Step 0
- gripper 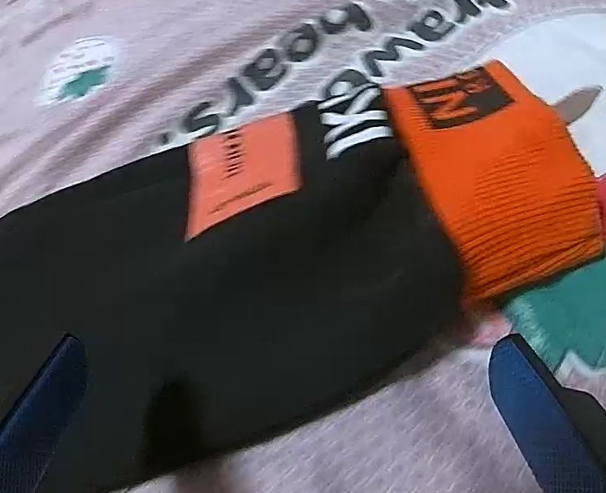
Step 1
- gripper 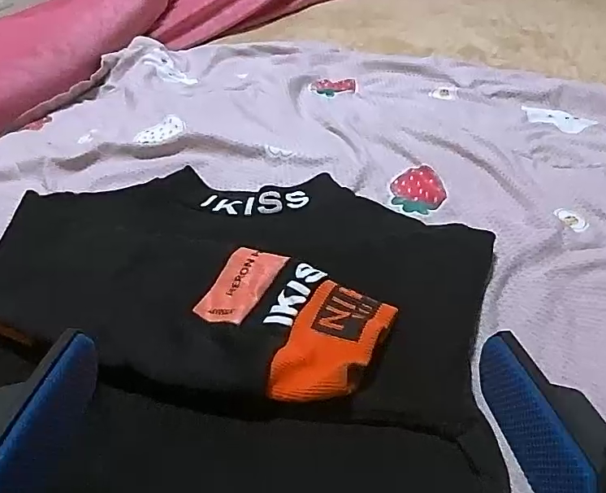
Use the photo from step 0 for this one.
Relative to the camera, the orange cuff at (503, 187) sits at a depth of twelve centimetres.
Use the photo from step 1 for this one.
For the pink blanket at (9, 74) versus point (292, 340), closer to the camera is point (292, 340).
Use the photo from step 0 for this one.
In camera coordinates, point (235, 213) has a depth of fourteen centimetres.
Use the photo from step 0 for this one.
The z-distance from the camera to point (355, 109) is sixteen centimetres.
